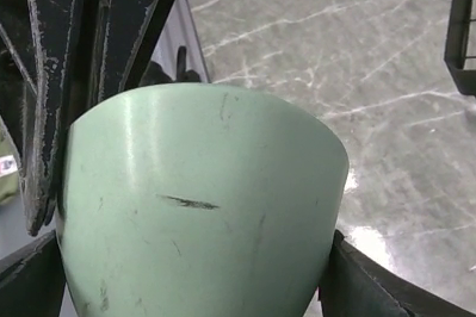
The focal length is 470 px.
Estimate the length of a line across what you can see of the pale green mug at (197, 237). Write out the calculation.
Physical size ≈ 7.0 cm
Edge pixels: (59, 220), (329, 254)
Size in pixels = √((329 − 59)² + (254 − 220)²) = 272 px
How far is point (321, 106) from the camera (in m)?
0.50
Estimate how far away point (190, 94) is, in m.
0.10
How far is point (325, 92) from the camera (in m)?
0.51
